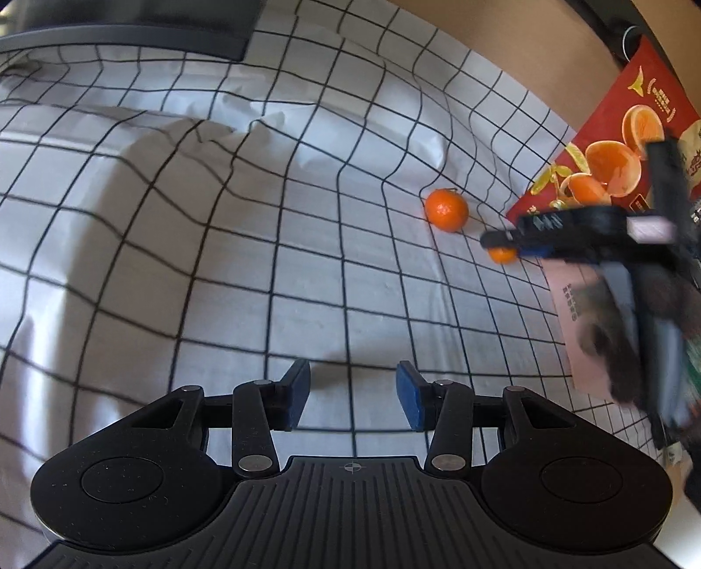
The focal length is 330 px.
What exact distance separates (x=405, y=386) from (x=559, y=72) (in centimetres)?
42.5

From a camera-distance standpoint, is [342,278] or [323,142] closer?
[342,278]

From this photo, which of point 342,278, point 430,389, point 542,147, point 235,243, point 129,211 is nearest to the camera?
point 430,389

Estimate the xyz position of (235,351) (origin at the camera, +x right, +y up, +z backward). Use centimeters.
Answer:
(-5.9, -3.2, -15.9)

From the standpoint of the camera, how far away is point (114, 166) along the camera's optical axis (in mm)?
132

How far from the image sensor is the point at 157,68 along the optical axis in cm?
21.4

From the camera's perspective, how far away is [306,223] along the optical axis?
0.234 metres

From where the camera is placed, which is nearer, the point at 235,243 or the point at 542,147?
the point at 235,243

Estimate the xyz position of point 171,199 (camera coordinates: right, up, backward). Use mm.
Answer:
(-107, 53, -169)

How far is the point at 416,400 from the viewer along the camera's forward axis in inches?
4.17

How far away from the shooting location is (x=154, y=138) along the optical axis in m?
0.157

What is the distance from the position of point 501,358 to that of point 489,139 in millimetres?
287

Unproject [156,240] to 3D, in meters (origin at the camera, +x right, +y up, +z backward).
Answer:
(-0.107, 0.027, -0.156)

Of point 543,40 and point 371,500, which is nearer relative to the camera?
point 371,500

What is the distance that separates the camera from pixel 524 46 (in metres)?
0.262

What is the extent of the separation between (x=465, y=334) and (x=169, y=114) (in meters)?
0.282

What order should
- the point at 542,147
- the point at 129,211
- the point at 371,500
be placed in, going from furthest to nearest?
the point at 542,147
the point at 129,211
the point at 371,500

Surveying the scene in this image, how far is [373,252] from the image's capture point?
0.810ft

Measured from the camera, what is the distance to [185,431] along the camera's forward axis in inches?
2.58

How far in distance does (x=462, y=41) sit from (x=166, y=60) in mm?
307

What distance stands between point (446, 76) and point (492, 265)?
223mm

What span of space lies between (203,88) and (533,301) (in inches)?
15.32

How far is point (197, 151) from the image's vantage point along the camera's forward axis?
196mm
